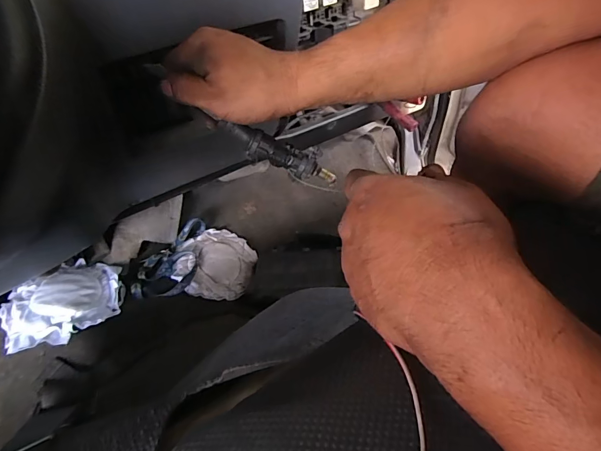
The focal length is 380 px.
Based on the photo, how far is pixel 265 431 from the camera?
0.648 feet

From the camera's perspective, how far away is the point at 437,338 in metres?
0.167

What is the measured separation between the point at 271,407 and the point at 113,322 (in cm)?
47.7

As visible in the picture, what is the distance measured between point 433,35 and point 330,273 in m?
0.448

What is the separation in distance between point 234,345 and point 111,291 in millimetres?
312

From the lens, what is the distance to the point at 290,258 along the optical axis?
712mm

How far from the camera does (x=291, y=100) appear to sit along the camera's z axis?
33.1 cm

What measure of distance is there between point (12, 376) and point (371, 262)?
1.990 ft

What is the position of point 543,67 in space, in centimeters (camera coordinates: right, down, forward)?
(17.7, -11.5, 27.9)

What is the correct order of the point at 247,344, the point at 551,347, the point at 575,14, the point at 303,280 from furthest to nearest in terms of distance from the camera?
the point at 303,280
the point at 247,344
the point at 575,14
the point at 551,347

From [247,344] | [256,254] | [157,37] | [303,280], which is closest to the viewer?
[157,37]

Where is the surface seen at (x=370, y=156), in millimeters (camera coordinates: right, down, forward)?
(169, -165, 920)

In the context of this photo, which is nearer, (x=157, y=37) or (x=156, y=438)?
(x=156, y=438)

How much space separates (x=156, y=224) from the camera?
71.6cm

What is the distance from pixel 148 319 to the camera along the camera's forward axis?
611 mm

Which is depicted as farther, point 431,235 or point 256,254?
point 256,254

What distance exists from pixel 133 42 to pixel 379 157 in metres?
0.685

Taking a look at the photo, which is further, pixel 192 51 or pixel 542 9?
pixel 192 51

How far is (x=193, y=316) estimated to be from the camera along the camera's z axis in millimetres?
626

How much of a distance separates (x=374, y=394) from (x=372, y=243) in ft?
0.264

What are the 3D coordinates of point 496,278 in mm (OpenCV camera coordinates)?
(81, 22, 158)

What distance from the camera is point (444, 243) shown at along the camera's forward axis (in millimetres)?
178

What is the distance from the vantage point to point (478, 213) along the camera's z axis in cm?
18.7
